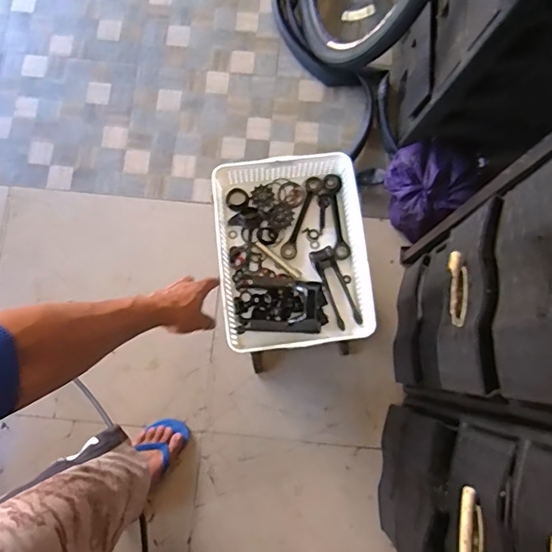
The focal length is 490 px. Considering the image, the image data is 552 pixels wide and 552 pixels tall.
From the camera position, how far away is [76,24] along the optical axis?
1.463 m

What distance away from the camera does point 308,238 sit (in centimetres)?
92.0

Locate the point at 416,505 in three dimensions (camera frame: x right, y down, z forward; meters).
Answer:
(0.255, 0.417, 0.898)

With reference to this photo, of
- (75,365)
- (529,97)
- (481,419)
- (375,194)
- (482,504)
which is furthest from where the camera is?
(375,194)

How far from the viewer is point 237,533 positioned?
1.202 metres

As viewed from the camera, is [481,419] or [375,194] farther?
[375,194]

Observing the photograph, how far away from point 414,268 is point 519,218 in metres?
0.574

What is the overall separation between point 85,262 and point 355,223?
0.842 meters

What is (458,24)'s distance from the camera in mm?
1007

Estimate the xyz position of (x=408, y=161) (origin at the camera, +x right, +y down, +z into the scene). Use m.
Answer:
(0.337, -0.291, 1.253)

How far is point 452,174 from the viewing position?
48.81 inches

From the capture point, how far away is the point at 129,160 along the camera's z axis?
138.5 centimetres

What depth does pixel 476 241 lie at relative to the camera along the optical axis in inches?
30.06

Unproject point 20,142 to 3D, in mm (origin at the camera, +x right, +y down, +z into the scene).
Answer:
(-713, -374, 1378)

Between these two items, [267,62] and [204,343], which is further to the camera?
[267,62]

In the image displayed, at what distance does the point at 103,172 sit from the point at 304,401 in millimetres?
841

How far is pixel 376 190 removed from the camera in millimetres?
1355

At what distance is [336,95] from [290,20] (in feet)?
0.878

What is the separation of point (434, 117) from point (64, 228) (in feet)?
3.361

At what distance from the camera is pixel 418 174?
123.6 centimetres

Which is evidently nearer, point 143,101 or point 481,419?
point 481,419

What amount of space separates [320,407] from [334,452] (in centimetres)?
11.6

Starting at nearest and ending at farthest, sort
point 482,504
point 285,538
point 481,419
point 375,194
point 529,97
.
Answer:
point 482,504 → point 481,419 → point 529,97 → point 285,538 → point 375,194
